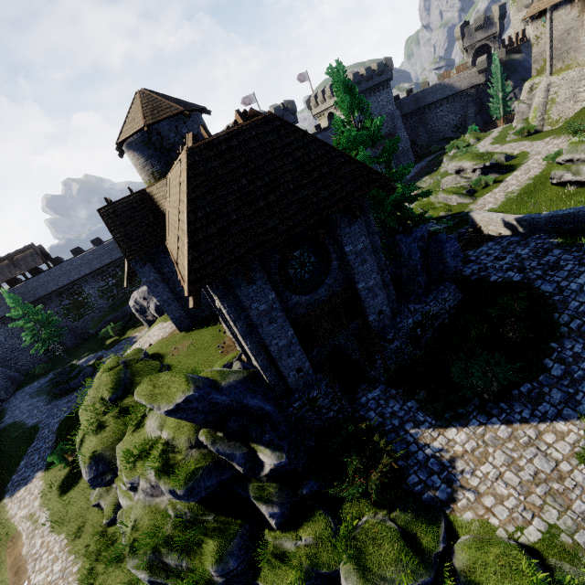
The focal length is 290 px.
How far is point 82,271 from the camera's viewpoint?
40781mm

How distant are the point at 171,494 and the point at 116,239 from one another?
47.5 ft

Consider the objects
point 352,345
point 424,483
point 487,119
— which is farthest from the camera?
point 487,119

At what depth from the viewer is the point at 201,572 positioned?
871cm

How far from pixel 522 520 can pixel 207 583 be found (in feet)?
28.9

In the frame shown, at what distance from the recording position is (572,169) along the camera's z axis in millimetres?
18969

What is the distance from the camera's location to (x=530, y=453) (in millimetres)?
8625

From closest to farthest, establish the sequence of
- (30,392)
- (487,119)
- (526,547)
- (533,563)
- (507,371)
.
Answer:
(533,563) < (526,547) < (507,371) < (30,392) < (487,119)

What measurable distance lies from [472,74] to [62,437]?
7179 cm

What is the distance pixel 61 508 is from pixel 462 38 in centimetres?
7660

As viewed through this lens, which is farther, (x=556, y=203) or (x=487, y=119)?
(x=487, y=119)

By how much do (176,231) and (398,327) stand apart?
9.41 m

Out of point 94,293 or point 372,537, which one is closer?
point 372,537

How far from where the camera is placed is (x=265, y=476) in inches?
354

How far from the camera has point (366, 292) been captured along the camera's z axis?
34.9 ft

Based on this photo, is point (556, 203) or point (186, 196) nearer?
point (186, 196)

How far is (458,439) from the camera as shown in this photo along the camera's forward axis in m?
9.50

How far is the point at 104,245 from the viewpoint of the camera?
135 ft

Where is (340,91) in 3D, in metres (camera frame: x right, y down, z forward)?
(1.92, -8.02, 11.70)

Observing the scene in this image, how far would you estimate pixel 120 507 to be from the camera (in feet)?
48.3

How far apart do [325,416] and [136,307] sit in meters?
23.0

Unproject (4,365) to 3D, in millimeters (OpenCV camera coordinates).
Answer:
(-39653, 9992, 40219)

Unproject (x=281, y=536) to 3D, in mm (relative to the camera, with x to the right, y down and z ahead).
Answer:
(-310, 7183, 8625)
